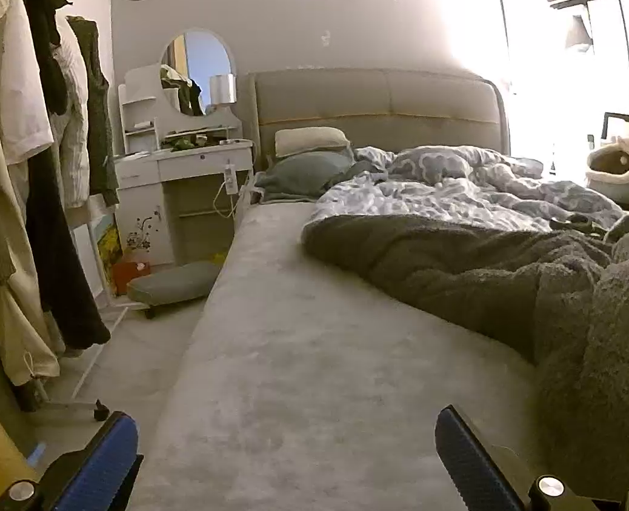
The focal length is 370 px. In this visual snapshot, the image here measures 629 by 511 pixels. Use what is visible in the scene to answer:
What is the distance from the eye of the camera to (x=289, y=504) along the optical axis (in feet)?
0.79

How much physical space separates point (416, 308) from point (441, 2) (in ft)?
7.40

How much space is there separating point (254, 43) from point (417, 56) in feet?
3.11

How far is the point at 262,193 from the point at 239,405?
3.636 ft

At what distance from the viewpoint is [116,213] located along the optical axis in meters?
1.75

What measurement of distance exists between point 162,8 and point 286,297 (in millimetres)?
2086

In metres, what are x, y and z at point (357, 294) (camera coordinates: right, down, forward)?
(0.069, 0.062, 0.600)

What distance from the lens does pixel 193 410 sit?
35.5cm

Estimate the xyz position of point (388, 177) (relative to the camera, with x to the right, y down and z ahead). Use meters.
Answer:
(0.330, -0.351, 1.616)

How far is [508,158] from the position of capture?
1713mm

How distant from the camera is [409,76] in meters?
1.90

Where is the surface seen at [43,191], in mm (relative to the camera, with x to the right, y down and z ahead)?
(-596, -164, 666)

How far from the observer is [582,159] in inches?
66.47

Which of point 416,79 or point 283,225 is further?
point 416,79

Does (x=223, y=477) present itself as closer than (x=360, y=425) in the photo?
Yes

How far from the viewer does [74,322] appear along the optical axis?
0.74m

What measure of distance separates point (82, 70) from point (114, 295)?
1132mm

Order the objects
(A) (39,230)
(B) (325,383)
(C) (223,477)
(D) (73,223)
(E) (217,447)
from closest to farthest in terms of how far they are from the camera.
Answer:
(C) (223,477) < (E) (217,447) < (B) (325,383) < (A) (39,230) < (D) (73,223)

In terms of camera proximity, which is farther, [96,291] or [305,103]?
[305,103]

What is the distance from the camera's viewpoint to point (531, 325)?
0.38m

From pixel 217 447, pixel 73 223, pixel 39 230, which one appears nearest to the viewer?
pixel 217 447

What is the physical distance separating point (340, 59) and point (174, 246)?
1.41 metres

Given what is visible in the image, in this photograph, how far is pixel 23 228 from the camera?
1.946ft
